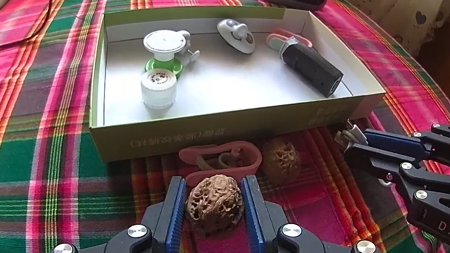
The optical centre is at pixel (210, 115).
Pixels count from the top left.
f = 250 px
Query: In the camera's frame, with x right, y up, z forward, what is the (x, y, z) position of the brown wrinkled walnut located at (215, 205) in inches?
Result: (0.1, -1.4, 3.9)
